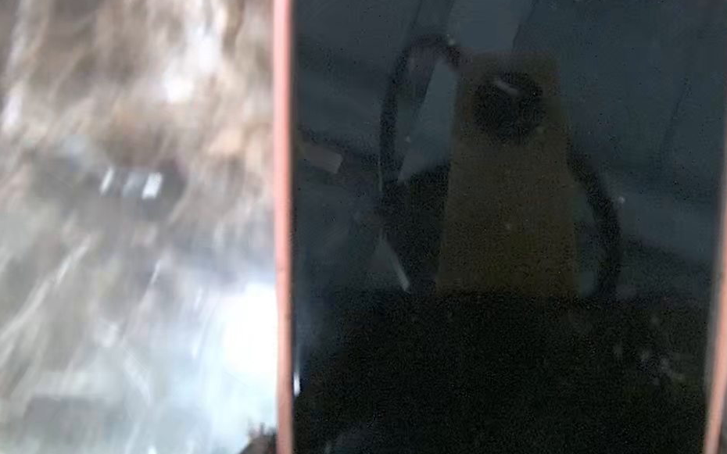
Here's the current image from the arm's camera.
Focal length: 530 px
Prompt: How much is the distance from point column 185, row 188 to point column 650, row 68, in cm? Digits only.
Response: 9.1

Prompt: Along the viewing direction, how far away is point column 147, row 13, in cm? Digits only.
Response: 10.8

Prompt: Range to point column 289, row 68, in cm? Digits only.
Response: 10.1

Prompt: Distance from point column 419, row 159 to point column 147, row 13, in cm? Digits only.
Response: 5.7

